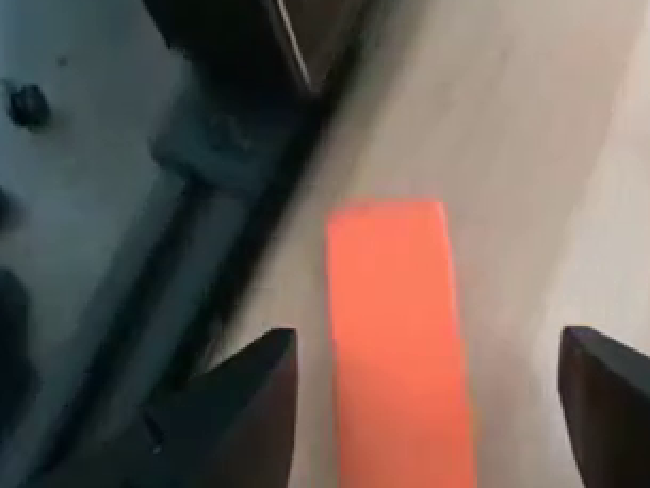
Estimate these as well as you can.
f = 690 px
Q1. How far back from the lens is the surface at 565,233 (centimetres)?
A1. Estimated at 13.0 cm.

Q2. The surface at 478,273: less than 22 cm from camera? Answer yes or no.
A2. Yes

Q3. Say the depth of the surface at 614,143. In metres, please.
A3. Looks like 0.134 m.

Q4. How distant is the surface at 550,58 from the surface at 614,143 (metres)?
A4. Roughly 0.023 m.

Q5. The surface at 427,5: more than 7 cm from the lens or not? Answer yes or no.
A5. Yes

